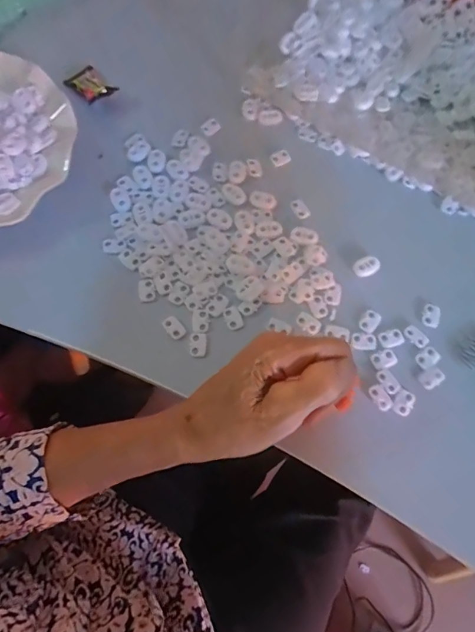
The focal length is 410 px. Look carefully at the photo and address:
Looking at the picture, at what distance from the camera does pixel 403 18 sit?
379mm

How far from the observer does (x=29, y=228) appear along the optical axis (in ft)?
1.042

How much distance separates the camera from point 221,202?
1.146 ft

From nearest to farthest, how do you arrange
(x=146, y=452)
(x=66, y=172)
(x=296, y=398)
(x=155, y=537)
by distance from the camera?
(x=296, y=398)
(x=146, y=452)
(x=66, y=172)
(x=155, y=537)

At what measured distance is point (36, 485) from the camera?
0.874ft

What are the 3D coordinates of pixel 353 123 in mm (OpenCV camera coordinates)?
(105, -173, 372)

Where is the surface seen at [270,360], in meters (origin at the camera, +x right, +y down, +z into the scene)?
(0.019, 0.025, 0.234)

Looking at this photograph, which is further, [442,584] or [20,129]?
[442,584]

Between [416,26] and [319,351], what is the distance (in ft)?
1.123

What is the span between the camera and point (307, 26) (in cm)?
38.7

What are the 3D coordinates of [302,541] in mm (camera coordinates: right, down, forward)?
(67, 235, 430)

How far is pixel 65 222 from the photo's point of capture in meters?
0.329

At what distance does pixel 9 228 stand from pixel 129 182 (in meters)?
0.101

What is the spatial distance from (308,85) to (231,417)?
1.017 feet

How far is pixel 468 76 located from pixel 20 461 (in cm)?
48.6

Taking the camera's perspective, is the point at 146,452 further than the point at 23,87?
No

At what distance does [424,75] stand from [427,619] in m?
0.981

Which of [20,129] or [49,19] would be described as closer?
[20,129]

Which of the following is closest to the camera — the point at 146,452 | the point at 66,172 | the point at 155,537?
the point at 146,452

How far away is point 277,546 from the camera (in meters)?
0.421

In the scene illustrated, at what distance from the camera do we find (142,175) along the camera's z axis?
1.147 ft

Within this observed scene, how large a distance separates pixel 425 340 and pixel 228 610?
301 mm

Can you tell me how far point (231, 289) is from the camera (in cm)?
32.2
